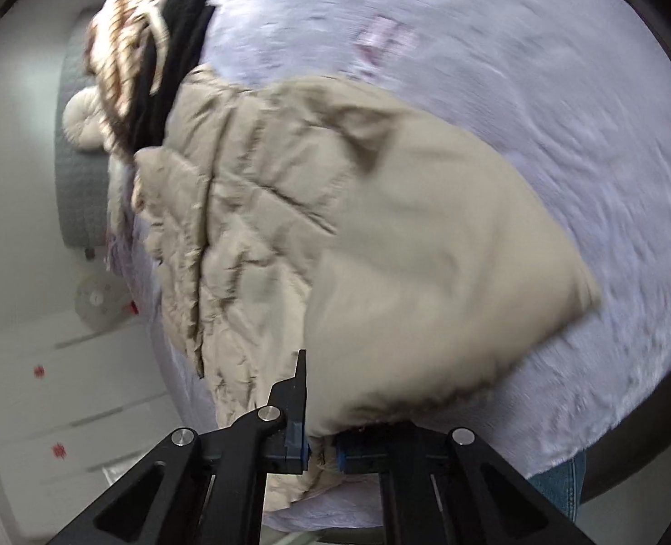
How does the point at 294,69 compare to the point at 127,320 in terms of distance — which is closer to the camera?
the point at 294,69

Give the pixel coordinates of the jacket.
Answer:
(396, 251)

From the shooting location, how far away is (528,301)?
2.85 inches

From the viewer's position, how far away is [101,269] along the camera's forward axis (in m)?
1.654

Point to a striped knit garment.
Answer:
[123, 64]

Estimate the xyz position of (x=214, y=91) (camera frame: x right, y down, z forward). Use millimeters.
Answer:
(-122, -191, 226)

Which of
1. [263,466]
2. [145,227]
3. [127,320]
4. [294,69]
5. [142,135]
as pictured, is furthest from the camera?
[127,320]

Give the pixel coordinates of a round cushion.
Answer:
(82, 119)

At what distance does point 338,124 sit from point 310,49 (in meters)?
0.117

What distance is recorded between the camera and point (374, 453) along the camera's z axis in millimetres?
67

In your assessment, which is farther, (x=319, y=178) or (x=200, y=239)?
(x=200, y=239)

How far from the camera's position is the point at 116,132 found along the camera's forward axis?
0.379 m

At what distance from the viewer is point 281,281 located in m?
0.178

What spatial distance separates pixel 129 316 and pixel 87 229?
831 mm

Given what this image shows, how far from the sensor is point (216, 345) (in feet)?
1.049

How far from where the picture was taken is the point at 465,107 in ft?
0.356

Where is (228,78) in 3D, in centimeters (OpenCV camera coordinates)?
(-13.2, -25.1, 27.5)

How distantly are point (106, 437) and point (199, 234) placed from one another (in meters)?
2.044

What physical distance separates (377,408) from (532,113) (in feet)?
0.434

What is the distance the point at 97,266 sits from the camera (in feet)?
5.353
